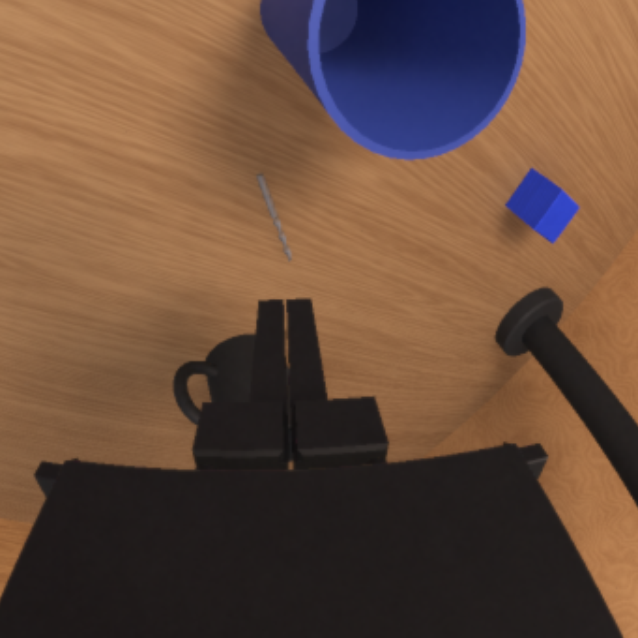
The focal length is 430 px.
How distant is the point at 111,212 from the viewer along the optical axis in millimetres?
220

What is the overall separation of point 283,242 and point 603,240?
0.393m

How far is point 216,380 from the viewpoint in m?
0.306

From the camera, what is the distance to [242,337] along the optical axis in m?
0.322

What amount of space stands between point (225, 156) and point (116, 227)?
0.077m

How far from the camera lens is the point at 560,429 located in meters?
0.495

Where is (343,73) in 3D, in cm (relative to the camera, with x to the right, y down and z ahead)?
(1.3, -11.0, 17.2)

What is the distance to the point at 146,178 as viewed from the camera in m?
0.213

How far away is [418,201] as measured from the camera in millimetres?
289

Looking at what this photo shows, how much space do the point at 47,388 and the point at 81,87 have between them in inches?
9.55

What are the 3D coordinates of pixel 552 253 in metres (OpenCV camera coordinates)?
(0.245, -0.060, 0.398)

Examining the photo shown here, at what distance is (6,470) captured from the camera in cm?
36.5

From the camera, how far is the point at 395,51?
16.3 cm
